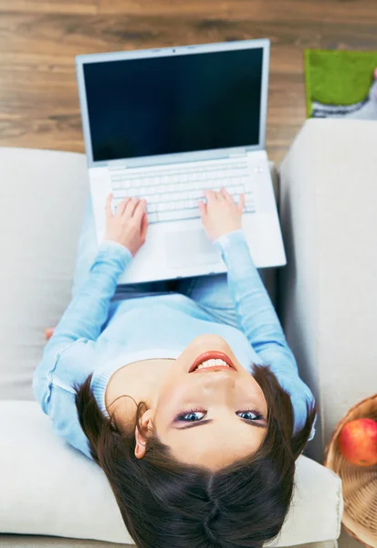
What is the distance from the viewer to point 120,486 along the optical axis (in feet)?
2.76

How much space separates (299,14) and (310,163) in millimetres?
1072

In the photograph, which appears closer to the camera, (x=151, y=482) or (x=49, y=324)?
(x=151, y=482)

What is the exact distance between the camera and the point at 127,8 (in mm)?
1882

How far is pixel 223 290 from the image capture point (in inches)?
49.4

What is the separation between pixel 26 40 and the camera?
1.84m

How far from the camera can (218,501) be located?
766mm

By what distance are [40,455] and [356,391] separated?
628mm

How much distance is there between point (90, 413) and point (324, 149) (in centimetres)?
70

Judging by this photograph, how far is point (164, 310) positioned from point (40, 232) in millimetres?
386

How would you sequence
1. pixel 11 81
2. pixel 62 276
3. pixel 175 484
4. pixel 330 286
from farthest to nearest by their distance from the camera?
pixel 11 81
pixel 62 276
pixel 330 286
pixel 175 484

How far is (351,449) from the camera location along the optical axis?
1.04 m

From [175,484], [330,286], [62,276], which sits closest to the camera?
[175,484]

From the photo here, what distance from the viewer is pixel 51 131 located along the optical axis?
1.82 meters

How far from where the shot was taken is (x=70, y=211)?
134 centimetres

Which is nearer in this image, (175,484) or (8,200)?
(175,484)

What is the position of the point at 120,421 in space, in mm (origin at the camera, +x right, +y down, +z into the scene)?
(-117, 251, 919)

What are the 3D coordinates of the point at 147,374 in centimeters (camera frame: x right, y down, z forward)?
(-7, 18, 96)

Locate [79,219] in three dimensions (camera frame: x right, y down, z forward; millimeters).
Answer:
(-273, -136, 1353)

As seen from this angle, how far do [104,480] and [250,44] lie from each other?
91cm

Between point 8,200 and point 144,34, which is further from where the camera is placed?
point 144,34

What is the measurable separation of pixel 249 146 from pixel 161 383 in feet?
2.06

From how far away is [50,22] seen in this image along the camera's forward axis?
1854mm
